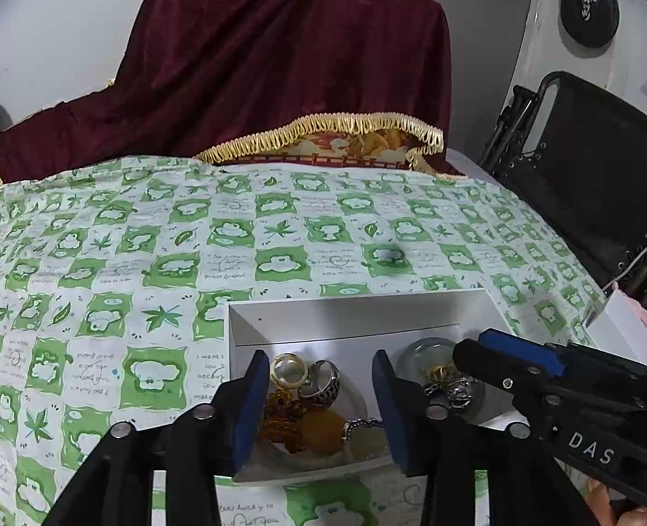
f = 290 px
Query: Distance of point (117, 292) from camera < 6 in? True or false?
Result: False.
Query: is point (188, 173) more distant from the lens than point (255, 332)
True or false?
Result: True.
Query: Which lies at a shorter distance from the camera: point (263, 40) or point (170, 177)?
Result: Point (263, 40).
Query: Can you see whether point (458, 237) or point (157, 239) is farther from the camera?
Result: Point (458, 237).
